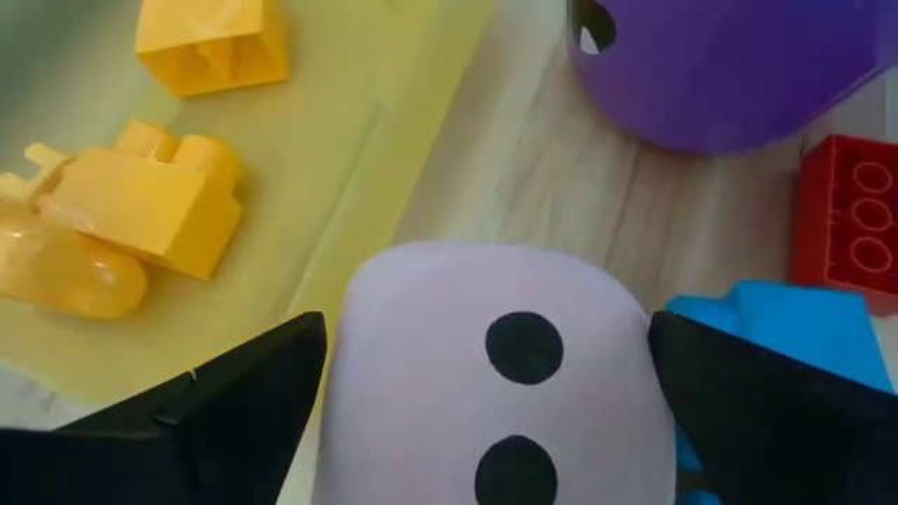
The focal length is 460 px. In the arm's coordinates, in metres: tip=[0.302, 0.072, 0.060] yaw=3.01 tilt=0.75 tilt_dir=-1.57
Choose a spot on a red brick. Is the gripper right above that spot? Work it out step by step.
Red brick: pixel (849, 218)
Where the gripper would land: (493, 335)
Gap right in the image ≈ 0.129 m
Gap up in the image ≈ 0.051 m
Image right, in the arm's axes = (cos(yaw), sin(yaw)) = (cos(3.01), sin(3.01)) = (-0.991, 0.131)
Image up, in the arm's axes = (-sin(yaw), cos(yaw)) = (-0.131, -0.991)
Move = gap right × image right + gap up × image up = 0.129 × (-0.991, 0.131) + 0.051 × (-0.131, -0.991) = (-0.135, -0.034) m
Goal = tip + move = (0.302, 0.072) + (-0.135, -0.034) = (0.167, 0.038) m
Length of the move = √((-0.135)² + (-0.034)²) = 0.139 m
Lined up (within 0.02 m)? 0.139 ≥ 0.02, so no
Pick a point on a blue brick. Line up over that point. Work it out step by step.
Blue brick: pixel (765, 316)
Where the gripper would land: (493, 335)
Gap right in the image ≈ 0.085 m
Gap up in the image ≈ 0.013 m
Image right, in the arm's axes = (cos(yaw), sin(yaw)) = (cos(3.01), sin(3.01)) = (-0.991, 0.131)
Image up, in the arm's axes = (-sin(yaw), cos(yaw)) = (-0.131, -0.991)
Move = gap right × image right + gap up × image up = 0.085 × (-0.991, 0.131) + 0.013 × (-0.131, -0.991) = (-0.086, -0.002) m
Goal = tip + move = (0.302, 0.072) + (-0.086, -0.002) = (0.216, 0.070) m
Length of the move = √((-0.086)² + (-0.002)²) = 0.086 m
Already lined up (within 0.02 m)? 0.086 ≥ 0.02, so no
